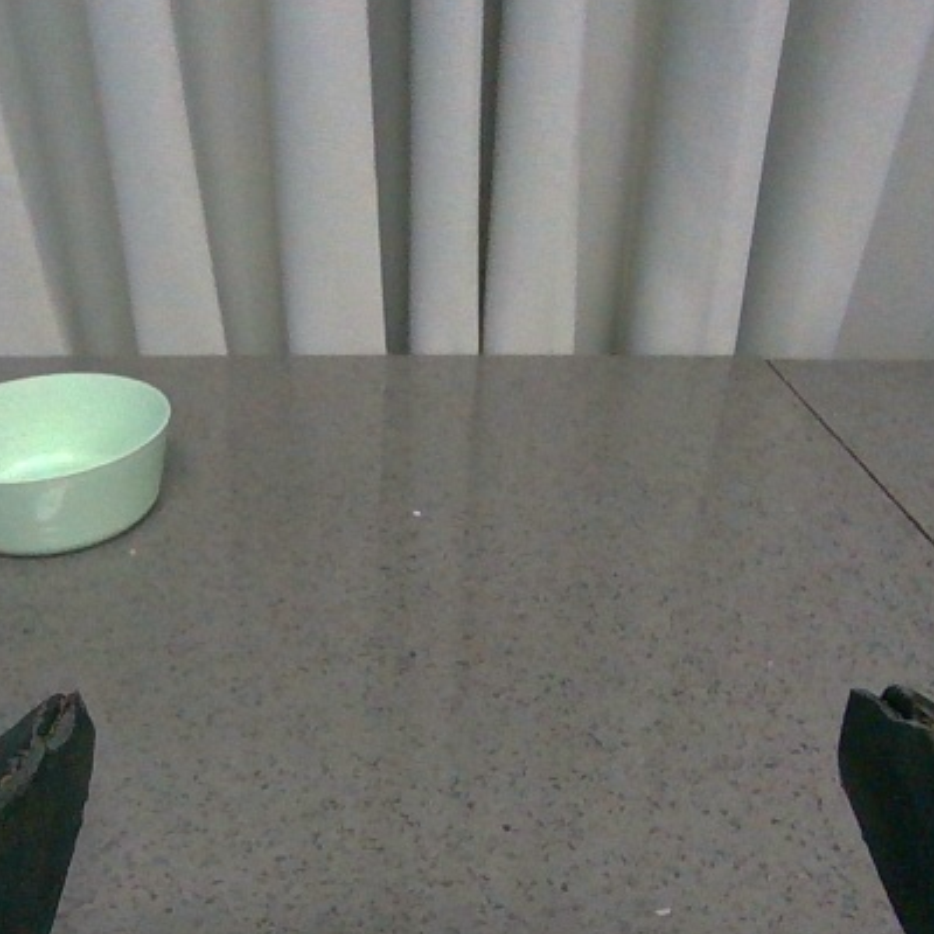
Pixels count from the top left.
<question>Looking at the image, is the green bowl at (x=33, y=486) situated on the gripper's left or right?</question>
<answer>Left.</answer>
<question>Say the depth of the green bowl at (x=33, y=486).</question>
<answer>38cm.</answer>
